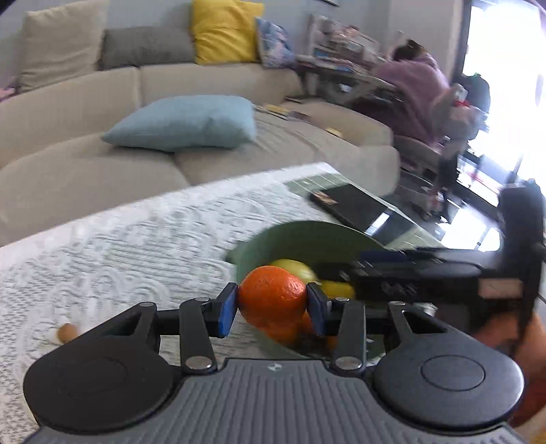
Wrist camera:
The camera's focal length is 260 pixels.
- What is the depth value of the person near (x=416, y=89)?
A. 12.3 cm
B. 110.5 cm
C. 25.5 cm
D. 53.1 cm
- B
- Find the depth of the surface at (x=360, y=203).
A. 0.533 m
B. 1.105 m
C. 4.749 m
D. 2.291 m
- A
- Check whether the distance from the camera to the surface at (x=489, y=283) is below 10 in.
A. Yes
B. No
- A
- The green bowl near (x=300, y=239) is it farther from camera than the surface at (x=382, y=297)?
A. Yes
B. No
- A
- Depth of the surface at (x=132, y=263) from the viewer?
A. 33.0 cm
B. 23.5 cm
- A
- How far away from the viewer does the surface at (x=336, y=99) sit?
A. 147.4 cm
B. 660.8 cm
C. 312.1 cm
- A
